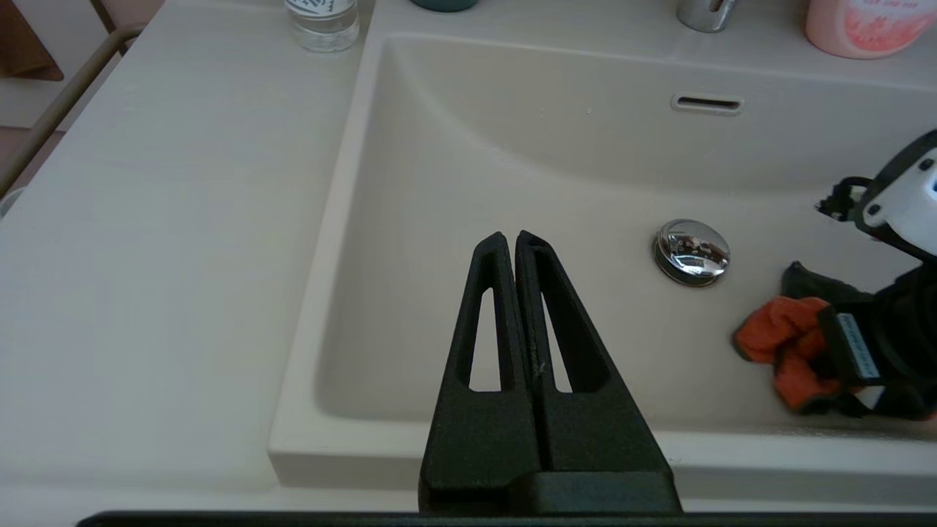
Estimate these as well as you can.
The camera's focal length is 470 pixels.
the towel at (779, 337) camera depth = 37.4 cm
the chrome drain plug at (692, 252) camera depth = 43.2 cm
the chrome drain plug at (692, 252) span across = 7.0 cm
